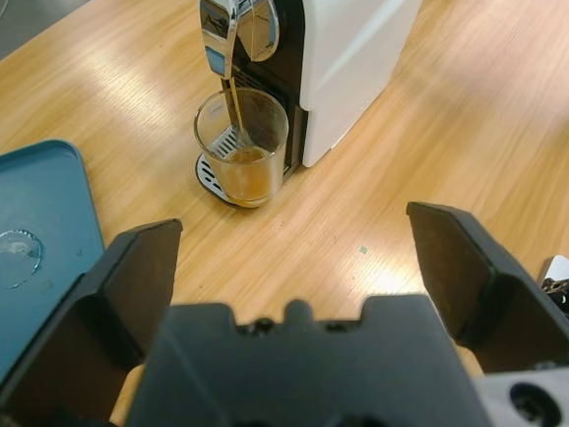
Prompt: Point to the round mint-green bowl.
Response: I can't answer that: there isn't a round mint-green bowl in the photo.

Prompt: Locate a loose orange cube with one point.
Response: This image doesn't seem to have a loose orange cube in it.

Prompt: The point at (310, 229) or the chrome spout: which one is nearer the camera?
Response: The chrome spout

